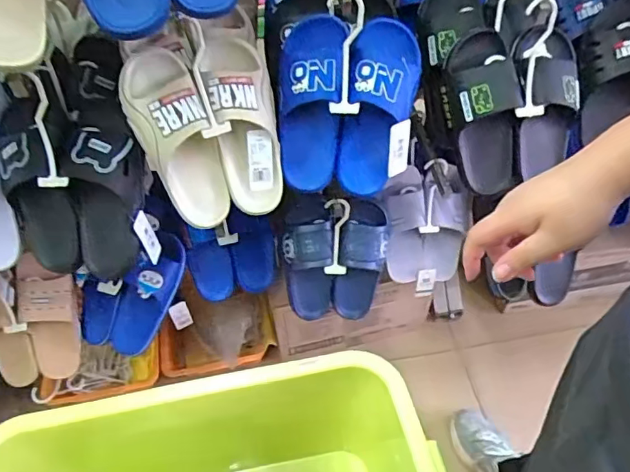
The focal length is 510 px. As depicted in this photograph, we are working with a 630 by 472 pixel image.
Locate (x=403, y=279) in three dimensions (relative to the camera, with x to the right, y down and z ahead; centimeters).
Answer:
(19.7, 9.7, 113.9)

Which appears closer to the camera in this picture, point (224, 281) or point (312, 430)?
point (312, 430)

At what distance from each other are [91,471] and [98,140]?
0.456 meters

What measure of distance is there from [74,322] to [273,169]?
52.9cm

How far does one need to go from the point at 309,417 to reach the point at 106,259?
39.9cm

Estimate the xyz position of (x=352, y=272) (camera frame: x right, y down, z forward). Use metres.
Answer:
(0.074, 0.073, 1.006)

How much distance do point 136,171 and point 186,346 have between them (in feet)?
2.311

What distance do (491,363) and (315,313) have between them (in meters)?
0.636

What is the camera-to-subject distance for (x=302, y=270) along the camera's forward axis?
3.268 feet

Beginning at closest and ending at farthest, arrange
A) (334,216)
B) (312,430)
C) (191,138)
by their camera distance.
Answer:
1. (191,138)
2. (312,430)
3. (334,216)

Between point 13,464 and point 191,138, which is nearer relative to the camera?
point 13,464

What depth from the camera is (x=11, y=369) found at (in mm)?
1002

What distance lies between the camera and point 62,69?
775 millimetres

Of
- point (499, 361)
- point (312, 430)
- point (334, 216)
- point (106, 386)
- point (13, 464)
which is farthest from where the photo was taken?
point (499, 361)

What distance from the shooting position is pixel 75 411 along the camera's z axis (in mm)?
586

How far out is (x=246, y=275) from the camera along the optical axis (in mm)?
1089

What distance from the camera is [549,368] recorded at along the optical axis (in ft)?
4.667

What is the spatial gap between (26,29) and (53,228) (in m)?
0.325

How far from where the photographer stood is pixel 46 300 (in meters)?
0.969

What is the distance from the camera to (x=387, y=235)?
1035 mm

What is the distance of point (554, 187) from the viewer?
422 mm

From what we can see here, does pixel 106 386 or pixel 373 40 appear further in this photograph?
pixel 106 386

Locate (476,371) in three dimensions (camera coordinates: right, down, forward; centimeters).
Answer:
(44.7, 37.6, 141.5)
